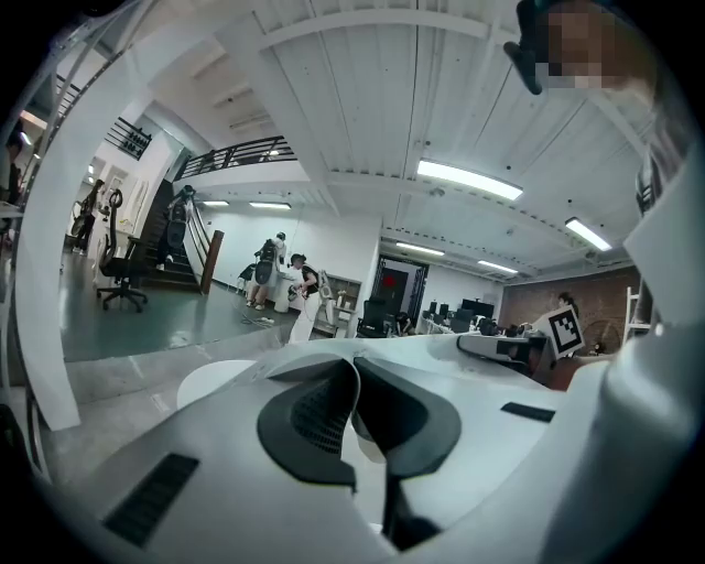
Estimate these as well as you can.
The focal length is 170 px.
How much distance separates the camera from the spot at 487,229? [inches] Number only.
111.6
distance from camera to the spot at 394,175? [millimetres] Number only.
2255
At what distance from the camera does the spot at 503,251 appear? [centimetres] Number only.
342.6
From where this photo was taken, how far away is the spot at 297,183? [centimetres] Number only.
264.5
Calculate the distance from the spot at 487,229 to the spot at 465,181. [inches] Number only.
84.5
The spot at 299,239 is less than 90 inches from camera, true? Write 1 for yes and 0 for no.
0
